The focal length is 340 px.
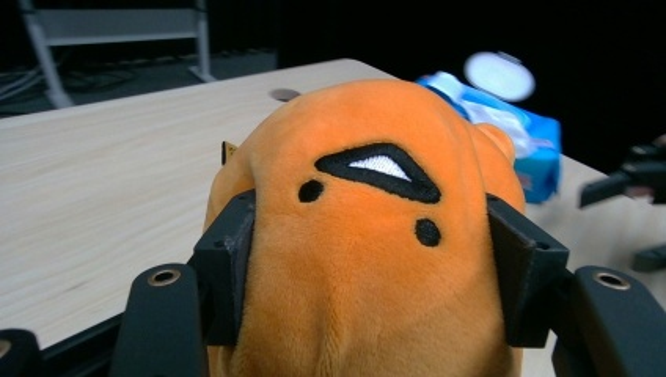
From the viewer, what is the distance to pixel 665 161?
0.927ft

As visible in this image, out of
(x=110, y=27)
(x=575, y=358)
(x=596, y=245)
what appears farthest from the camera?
(x=110, y=27)

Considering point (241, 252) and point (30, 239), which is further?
point (30, 239)

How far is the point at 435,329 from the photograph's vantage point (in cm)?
7.0

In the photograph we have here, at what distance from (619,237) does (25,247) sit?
1.782ft

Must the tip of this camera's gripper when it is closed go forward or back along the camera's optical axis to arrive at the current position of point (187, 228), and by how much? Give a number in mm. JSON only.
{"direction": "forward", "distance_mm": 166}

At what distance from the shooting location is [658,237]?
1.237ft

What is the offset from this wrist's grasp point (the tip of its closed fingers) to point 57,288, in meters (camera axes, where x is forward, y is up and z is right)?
(0.108, -0.058, -0.190)

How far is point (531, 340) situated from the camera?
0.240 feet

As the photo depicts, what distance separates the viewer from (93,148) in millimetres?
341

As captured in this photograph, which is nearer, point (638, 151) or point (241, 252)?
point (241, 252)

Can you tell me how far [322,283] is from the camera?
71 millimetres

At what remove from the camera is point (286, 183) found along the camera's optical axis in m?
0.079

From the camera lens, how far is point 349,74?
625 mm

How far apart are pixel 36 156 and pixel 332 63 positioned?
0.486m

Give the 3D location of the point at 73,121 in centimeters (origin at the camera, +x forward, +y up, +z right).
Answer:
(37.1, 7.4, -28.5)

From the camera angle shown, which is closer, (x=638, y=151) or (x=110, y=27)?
(x=638, y=151)

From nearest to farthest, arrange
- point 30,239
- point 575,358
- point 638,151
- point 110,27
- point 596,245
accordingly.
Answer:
point 575,358 → point 30,239 → point 638,151 → point 596,245 → point 110,27

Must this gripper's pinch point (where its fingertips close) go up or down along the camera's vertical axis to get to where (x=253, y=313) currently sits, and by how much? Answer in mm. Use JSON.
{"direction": "down", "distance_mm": 19}

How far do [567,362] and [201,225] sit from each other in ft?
0.884

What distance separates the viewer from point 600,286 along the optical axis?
61 mm

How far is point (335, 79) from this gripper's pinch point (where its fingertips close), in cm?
52.1

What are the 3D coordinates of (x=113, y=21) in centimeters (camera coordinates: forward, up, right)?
(164.7, 81.7, -106.8)

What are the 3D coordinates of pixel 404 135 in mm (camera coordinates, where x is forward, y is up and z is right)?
(80, 12, 17)

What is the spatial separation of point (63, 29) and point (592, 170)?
203.2 centimetres

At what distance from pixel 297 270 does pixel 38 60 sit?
7.228 feet

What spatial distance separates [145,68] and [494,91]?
2.196m
